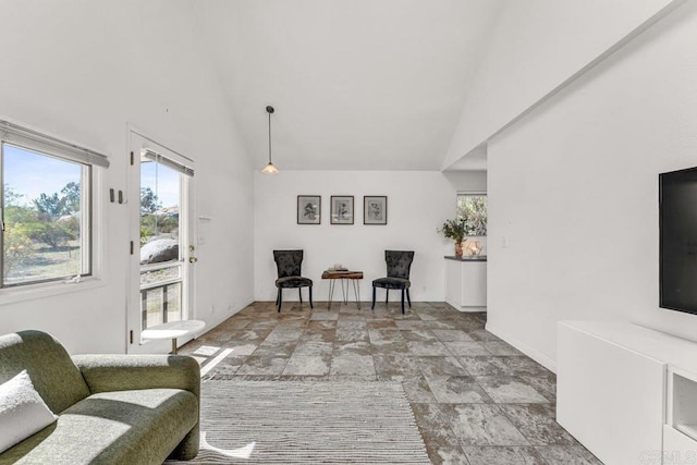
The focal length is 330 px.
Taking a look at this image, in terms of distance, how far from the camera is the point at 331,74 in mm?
4391

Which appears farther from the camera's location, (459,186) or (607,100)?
(459,186)

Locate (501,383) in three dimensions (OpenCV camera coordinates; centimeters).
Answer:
(123, 122, 268)

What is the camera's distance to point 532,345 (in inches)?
127

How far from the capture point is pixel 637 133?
2.05 m

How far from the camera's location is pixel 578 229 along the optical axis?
101 inches

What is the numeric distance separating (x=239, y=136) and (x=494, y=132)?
371 centimetres

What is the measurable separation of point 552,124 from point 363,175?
360 cm

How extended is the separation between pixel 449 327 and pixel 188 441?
340 centimetres

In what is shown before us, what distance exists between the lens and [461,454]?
182 cm

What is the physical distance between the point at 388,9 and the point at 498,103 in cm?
160

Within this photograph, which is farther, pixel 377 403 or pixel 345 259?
pixel 345 259

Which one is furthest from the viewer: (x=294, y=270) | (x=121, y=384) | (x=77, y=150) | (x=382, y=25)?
(x=294, y=270)

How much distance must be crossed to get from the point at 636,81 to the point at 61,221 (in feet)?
12.5

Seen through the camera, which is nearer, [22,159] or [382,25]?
[22,159]

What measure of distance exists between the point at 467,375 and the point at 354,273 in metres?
2.90

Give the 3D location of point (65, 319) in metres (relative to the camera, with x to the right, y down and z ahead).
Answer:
(-1.83, 0.56, 2.15)

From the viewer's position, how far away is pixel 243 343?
3725 millimetres

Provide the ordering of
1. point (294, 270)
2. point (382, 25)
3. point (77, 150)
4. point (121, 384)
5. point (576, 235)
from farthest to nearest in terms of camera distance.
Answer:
1. point (294, 270)
2. point (382, 25)
3. point (576, 235)
4. point (77, 150)
5. point (121, 384)

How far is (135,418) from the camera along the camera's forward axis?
145 centimetres

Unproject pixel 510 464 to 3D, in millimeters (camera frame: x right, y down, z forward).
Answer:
(849, 1218, 1746)

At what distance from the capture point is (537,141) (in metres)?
3.11

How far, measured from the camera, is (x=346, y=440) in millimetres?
1944
